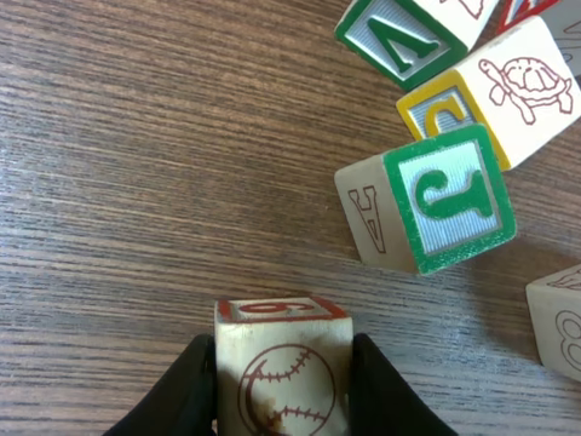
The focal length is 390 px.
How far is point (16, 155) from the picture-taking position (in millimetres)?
96

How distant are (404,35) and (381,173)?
1.62 inches

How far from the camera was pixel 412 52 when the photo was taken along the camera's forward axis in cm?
10.7

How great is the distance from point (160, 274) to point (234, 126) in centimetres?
4.5

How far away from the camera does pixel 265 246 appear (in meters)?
0.111

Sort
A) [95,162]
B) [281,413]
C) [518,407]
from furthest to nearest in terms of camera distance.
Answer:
[518,407], [95,162], [281,413]

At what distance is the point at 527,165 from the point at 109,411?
149 millimetres

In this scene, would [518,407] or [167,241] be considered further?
[518,407]

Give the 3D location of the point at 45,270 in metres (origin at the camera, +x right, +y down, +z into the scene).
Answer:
(-0.062, 0.013, 0.097)

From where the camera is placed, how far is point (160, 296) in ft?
0.340

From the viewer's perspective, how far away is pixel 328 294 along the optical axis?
0.378 ft

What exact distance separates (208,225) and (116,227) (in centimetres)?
2.4

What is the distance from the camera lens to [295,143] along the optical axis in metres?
0.115

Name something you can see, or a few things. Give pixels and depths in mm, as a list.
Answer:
- turtle cube (519, 84): 98 mm
- pale cube (285, 371): 81 mm

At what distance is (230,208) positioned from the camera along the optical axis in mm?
109

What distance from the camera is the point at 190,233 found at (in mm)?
106

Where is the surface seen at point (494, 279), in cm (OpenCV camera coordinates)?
(6.7, 2.0, 13.0)

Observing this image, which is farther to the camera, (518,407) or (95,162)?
(518,407)
